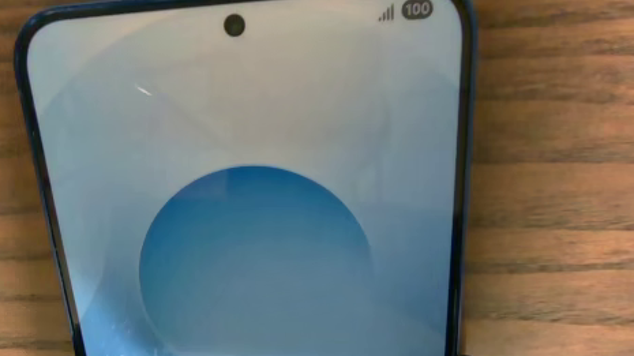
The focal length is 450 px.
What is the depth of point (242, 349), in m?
0.09
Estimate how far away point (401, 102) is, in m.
0.07
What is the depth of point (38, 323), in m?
0.10
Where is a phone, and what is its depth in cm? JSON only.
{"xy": [247, 115], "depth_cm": 7.3}
